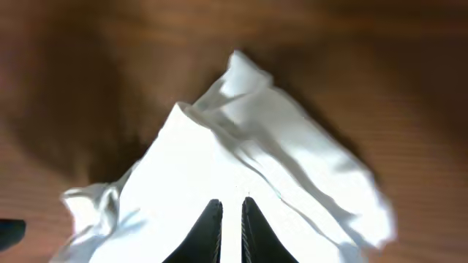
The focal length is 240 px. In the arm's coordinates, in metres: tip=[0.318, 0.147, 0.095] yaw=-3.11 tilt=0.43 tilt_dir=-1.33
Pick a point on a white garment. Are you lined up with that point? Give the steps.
White garment: pixel (241, 146)
Going straight down, the gripper lands at: (243, 173)
Offset right in the picture ≈ -0.001 m
Offset up in the picture ≈ 0.022 m
Picture right, in the arm's axes = (cos(yaw), sin(yaw)) = (cos(-3.11), sin(-3.11)) = (-1.000, -0.032)
Picture up, in the arm's axes = (-sin(yaw), cos(yaw)) = (0.032, -1.000)
Move = offset right × picture right + offset up × picture up = -0.001 × (-1.000, -0.032) + 0.022 × (0.032, -1.000) = (0.002, -0.022) m
Goal = tip + move = (0.318, 0.147) + (0.002, -0.022) = (0.320, 0.125) m
Distance to move = √(0.002² + (-0.022)²) = 0.022 m
Lined up (within 0.02 m)? 0.022 ≥ 0.02, so no
